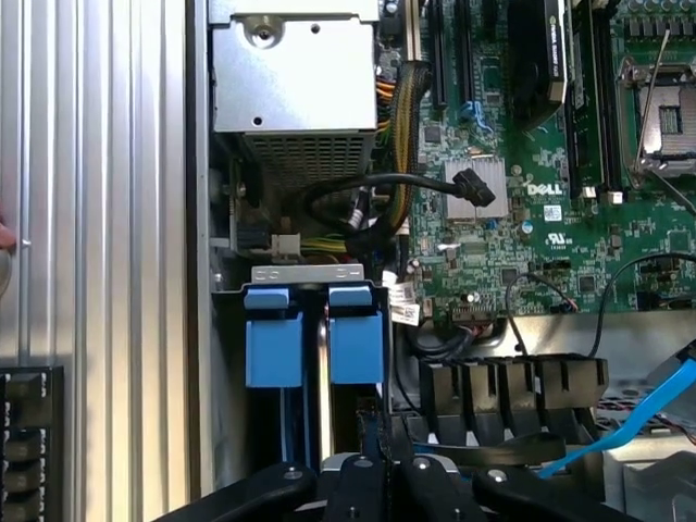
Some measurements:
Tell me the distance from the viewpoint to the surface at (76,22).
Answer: 33.7 cm
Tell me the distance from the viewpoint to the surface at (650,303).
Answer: 31.2 cm
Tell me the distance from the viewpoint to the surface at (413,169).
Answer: 23.6 cm
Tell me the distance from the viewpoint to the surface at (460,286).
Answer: 31.2 cm
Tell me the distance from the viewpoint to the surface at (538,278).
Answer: 30.8 cm
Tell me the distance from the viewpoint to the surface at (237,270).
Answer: 18.8 cm
